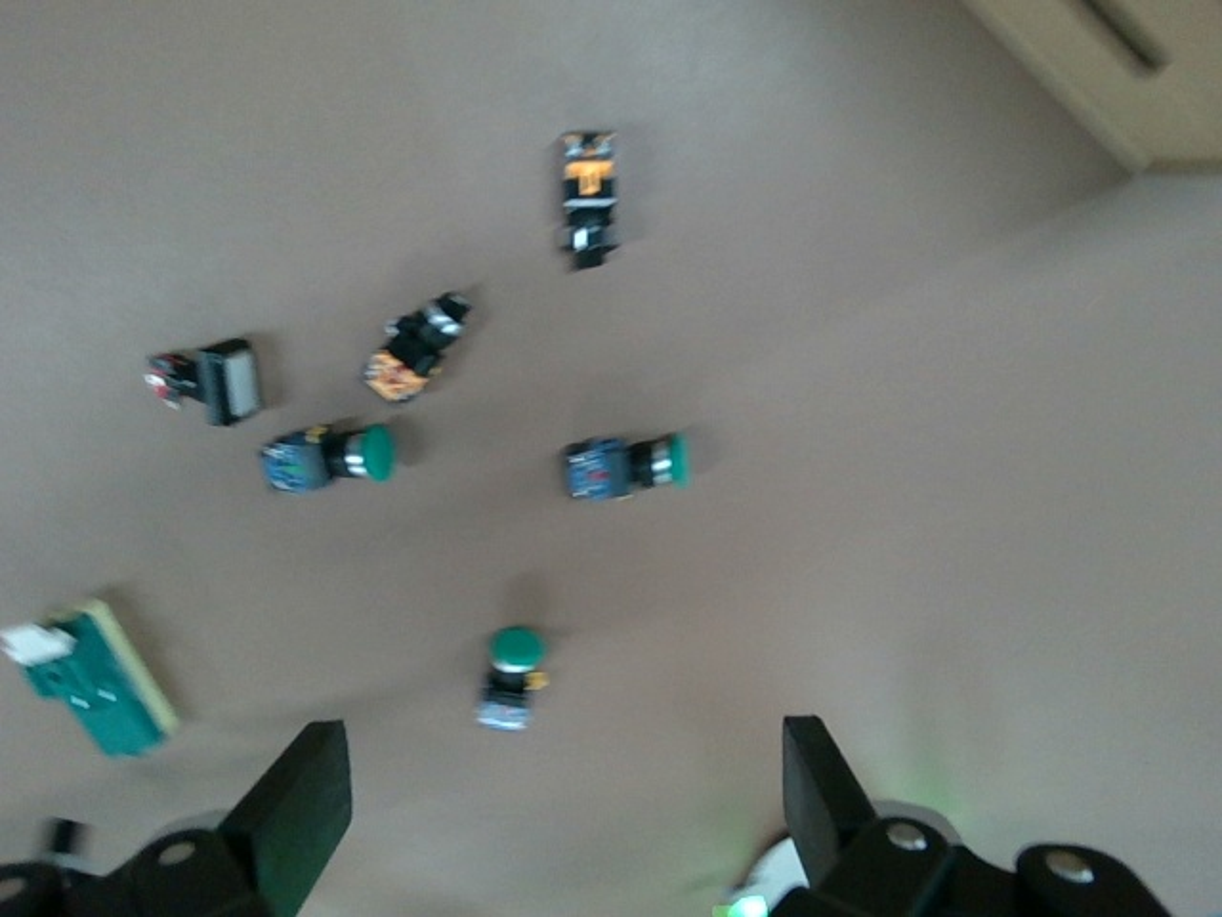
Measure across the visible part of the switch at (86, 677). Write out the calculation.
Real size ≈ 12.5 cm
Opposite edges: (48, 617), (136, 756)
Size in the image = √((136 − 48)² + (756 − 617)²) = 165 px
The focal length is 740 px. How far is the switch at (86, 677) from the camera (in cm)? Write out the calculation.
Depth = focal length × real size / size in the image = 740 × 12.5 / 165 = 56.1 cm
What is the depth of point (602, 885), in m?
0.68
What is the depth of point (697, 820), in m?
0.65
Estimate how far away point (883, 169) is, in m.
0.45
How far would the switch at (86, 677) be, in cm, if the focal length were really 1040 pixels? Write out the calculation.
Depth = focal length × real size / size in the image = 1040 × 12.5 / 165 = 78.8 cm
